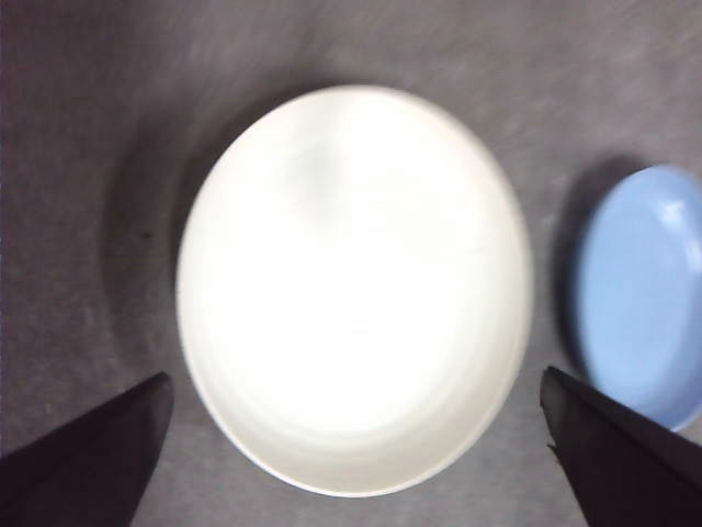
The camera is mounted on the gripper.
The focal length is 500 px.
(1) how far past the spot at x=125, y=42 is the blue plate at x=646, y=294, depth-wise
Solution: 168 millimeters
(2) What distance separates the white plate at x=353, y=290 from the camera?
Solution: 275 millimeters
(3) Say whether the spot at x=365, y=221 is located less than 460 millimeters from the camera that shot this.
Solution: Yes
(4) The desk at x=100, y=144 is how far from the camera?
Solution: 217 millimeters
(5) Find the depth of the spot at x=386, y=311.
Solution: 285 millimeters
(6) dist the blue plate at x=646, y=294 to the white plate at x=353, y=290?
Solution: 255 millimeters
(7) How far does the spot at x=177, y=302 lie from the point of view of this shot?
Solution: 231 millimeters
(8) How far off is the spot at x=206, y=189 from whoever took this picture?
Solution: 214 millimeters
